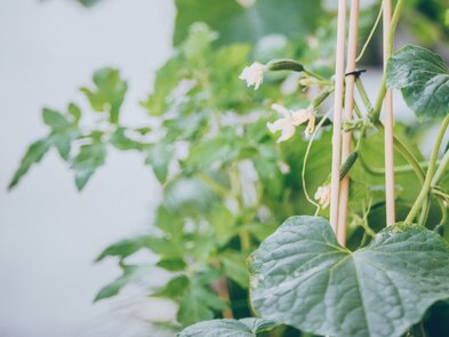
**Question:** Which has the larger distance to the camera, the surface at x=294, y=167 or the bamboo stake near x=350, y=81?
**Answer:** The surface at x=294, y=167 is more distant.

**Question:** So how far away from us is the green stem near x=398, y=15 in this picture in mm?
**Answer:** It's roughly 747 millimeters from the lens.

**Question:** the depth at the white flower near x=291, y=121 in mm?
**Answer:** I'd estimate 755 millimeters.

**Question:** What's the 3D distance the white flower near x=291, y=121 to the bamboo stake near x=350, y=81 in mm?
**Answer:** Just about 56 millimeters.

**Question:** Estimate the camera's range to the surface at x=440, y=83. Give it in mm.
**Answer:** I'd estimate 704 millimeters.

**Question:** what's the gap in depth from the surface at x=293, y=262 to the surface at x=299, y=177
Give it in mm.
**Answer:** Estimated 244 millimeters.

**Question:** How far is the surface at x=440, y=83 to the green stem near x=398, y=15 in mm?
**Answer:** Close to 72 millimeters.

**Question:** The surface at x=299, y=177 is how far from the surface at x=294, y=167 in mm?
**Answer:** ~12 millimeters

